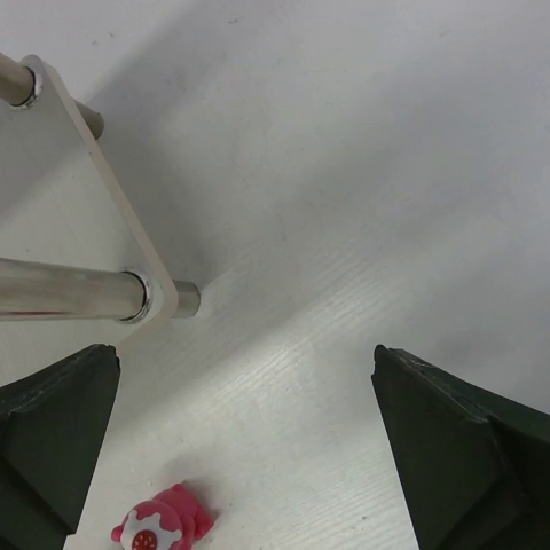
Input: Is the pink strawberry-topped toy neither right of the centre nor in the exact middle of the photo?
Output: yes
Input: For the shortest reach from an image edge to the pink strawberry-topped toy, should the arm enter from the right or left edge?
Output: left
